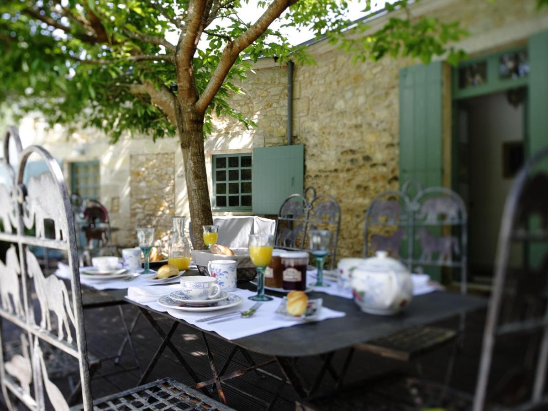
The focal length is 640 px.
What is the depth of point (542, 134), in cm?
99.7
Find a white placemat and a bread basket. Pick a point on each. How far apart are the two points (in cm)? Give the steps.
White placemat: at (232, 326), depth ≈ 134.7 cm
Bread basket: at (239, 257), depth ≈ 166.0 cm
Gap in the image plane ≈ 11.8 cm
Depth gap = 166.0 - 134.7 = 31.3 cm
Total distance = √(gap in the image plane² + depth gap²) = √(11.8² + 31.3²) = 33.5 cm
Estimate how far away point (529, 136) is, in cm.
100.5
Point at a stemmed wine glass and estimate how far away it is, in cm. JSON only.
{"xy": [260, 260], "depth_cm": 147.4}
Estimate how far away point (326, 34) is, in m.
1.346
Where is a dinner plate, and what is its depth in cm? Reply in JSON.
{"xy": [210, 307], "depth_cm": 143.1}
